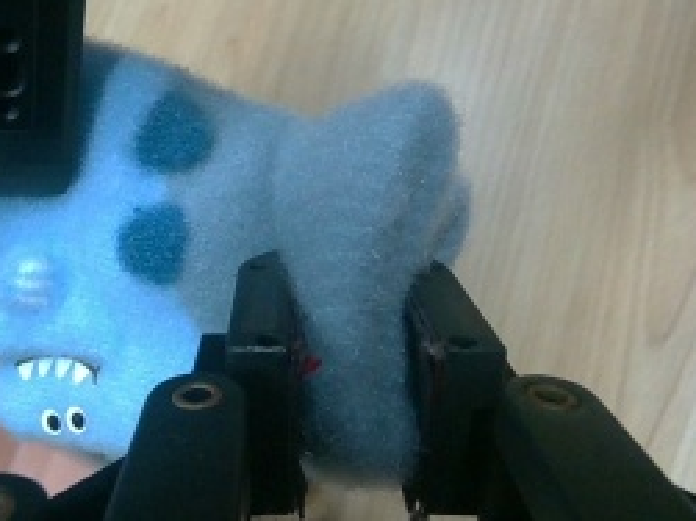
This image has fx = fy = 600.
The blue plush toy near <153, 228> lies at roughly 0.10 m from the camera.
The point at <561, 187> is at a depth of 0.24 m.
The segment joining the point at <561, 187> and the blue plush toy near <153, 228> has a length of 0.18 m.
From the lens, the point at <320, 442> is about 0.08 m away.
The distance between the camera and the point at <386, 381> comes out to 0.09 m.
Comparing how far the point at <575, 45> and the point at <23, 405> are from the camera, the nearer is the point at <23, 405>.
